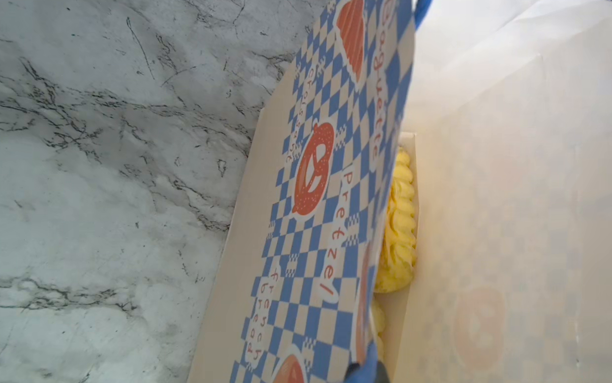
Which is further off, the surface at <0, 177> or the surface at <467, 22>? -> surface at <0, 177>
From where this photo was taken, how far away is the surface at <348, 62>? Give it in m. A rough figure will do. -> 0.13
Let me know the depth of the surface at <303, 381>. Give it in m. A rough figure will do. -> 0.11
which of the surface at <100, 208> and the surface at <354, 222> does the camera see from farther away -> surface at <100, 208>
